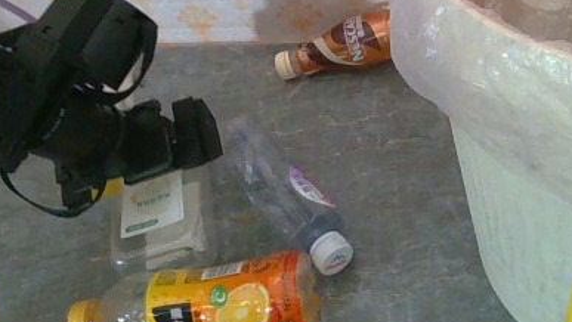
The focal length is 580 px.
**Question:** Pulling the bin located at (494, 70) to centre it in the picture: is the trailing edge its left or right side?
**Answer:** Right.

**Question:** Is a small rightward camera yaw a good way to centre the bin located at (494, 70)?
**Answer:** Yes.

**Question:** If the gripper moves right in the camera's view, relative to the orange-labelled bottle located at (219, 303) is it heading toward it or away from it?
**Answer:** Away from it.

